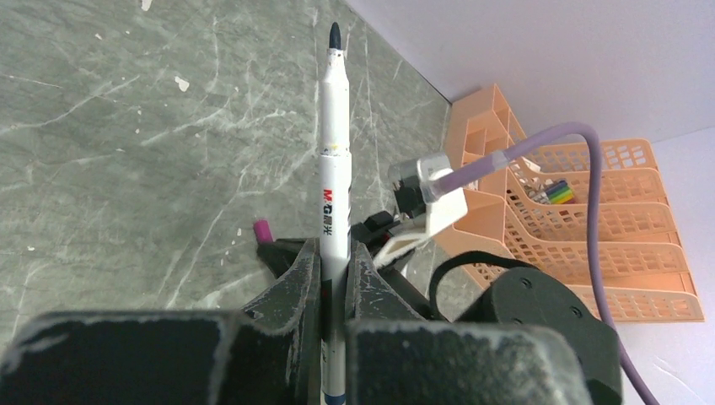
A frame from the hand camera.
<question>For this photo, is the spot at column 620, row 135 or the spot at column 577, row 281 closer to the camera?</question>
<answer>The spot at column 577, row 281 is closer.</answer>
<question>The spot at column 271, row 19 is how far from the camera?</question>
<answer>It's about 410 millimeters away.</answer>
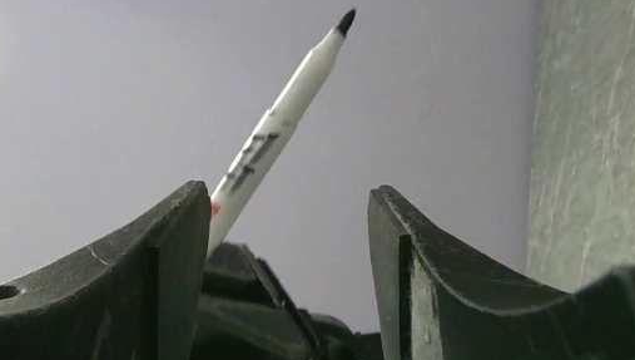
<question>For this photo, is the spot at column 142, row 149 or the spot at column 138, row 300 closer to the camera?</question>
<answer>The spot at column 138, row 300 is closer.</answer>
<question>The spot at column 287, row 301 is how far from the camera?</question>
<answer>It's about 235 millimeters away.</answer>
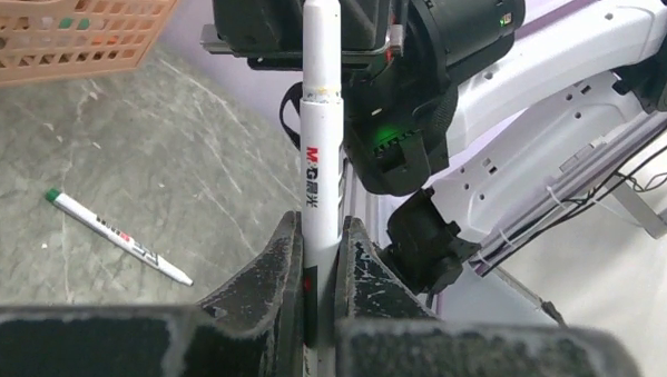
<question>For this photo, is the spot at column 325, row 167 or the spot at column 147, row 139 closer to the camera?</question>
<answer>The spot at column 325, row 167 is closer.</answer>
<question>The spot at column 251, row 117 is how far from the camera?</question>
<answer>It's about 682 millimeters away.</answer>
